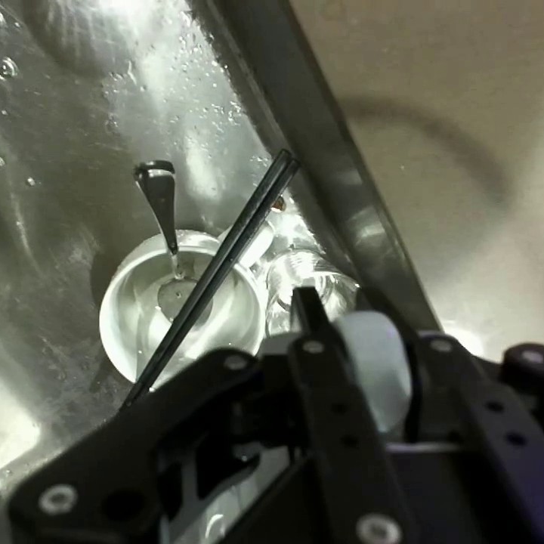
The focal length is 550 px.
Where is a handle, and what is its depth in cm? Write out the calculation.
Pixel: (377, 369)
Opposite edges: (359, 310), (404, 423)
Apparent size = sqrt((404 - 359)^2 + (423 - 310)^2) = 122 px
Real size ≈ 3.1 cm
Distance from the camera = focal length * real size / apparent size = 550 * 3.1 / 122 = 14.0 cm
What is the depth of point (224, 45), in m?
0.375
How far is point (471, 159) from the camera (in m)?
0.236
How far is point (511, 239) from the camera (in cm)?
25.1
